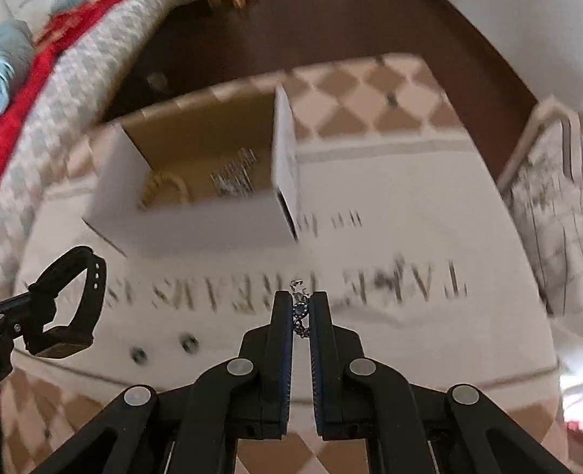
From where the picture was taken, the spot at pixel x=183, y=166 is about 14 inches away.
Of the spot at pixel x=383, y=299 and the spot at pixel x=31, y=194, the one nearer the lens is the spot at pixel x=383, y=299.
Relative to the camera, the spot at pixel x=425, y=343 sits at a depth of 9 inches.
